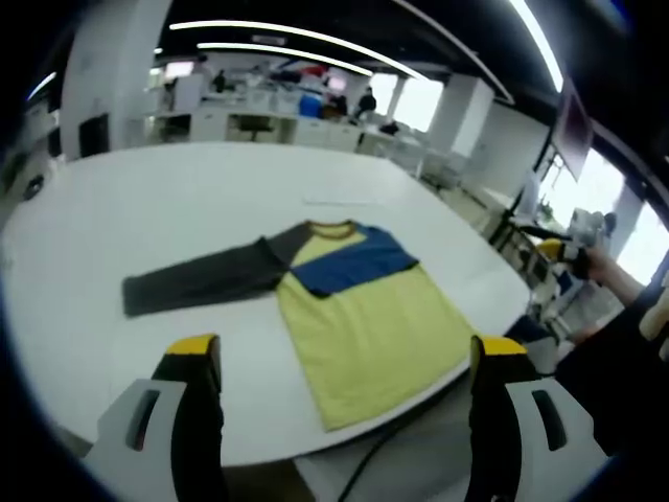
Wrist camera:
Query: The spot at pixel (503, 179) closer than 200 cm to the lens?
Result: no
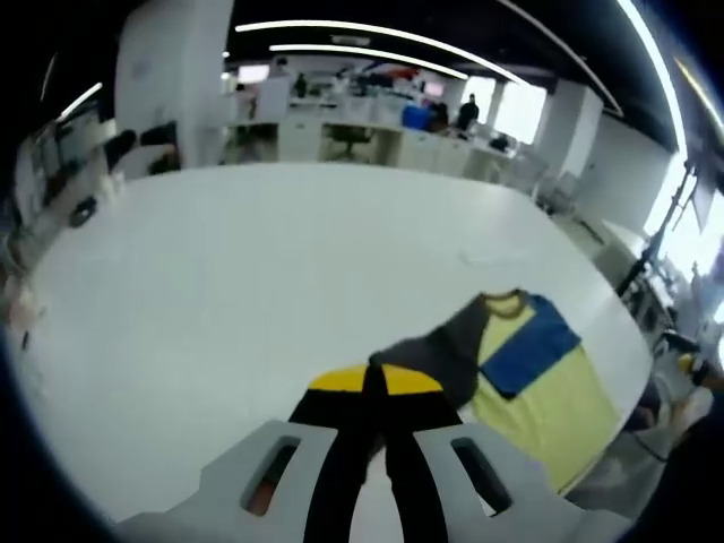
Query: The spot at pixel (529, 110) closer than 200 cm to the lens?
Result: no
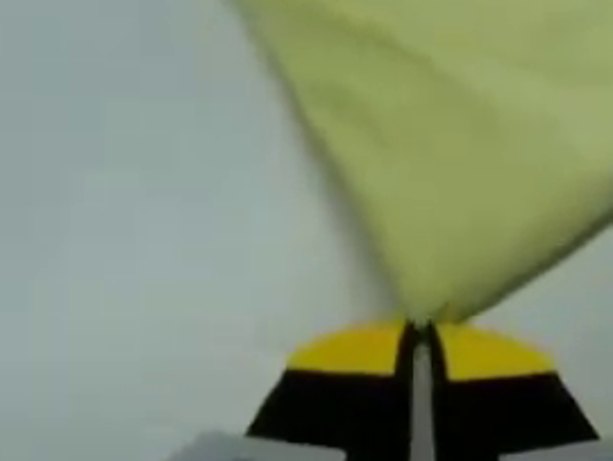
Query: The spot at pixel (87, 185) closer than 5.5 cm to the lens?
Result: no
